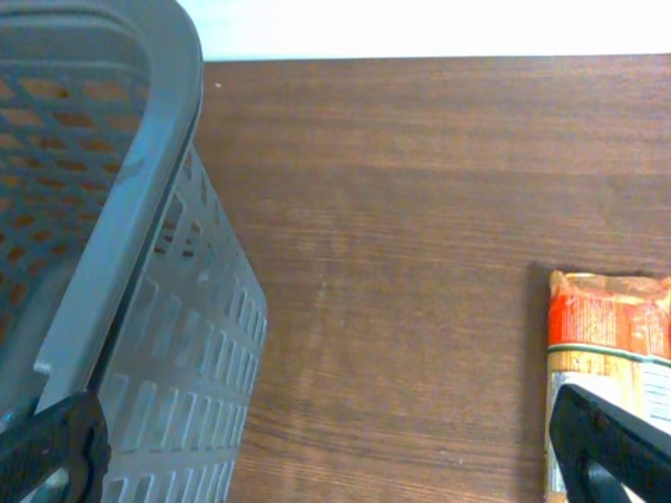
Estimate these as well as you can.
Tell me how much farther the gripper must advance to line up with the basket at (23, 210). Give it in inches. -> ~11.0 inches
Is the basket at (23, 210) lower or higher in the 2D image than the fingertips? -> Higher
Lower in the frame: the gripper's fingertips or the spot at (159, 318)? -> The gripper's fingertips
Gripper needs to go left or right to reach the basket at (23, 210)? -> Left
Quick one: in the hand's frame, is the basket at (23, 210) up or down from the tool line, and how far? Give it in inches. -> 2.4 inches down
